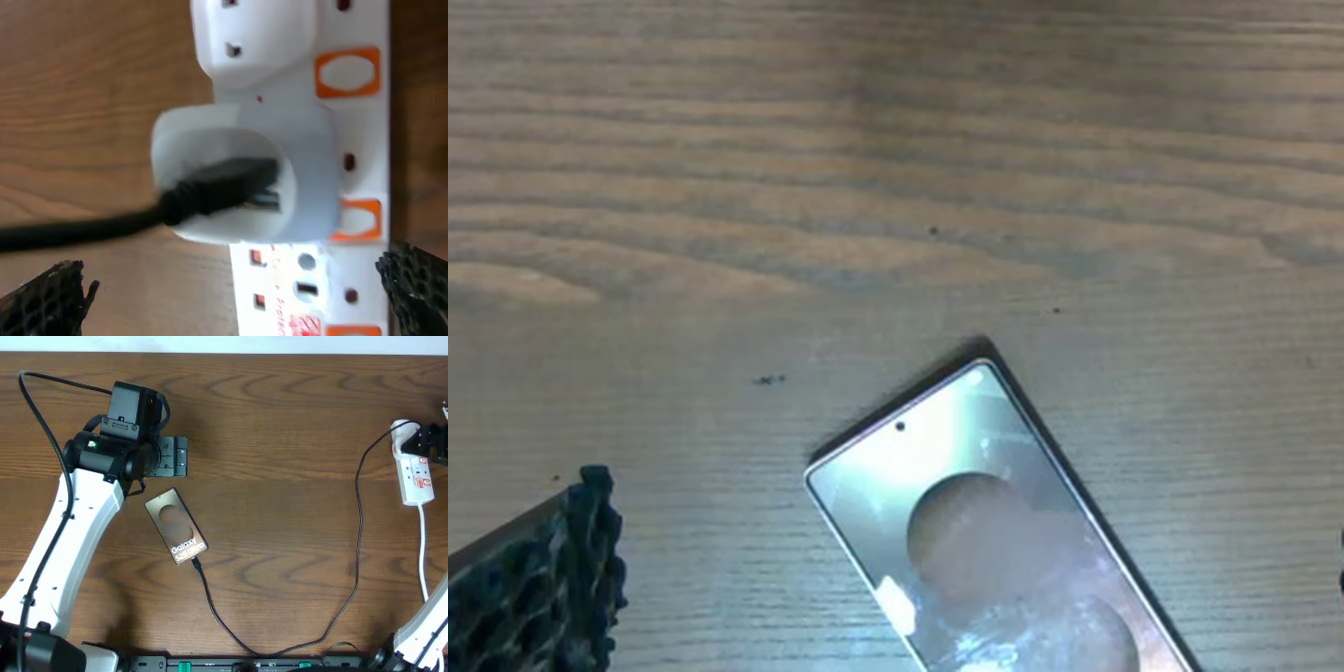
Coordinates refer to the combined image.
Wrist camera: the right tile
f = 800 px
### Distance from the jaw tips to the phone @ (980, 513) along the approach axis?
138 mm

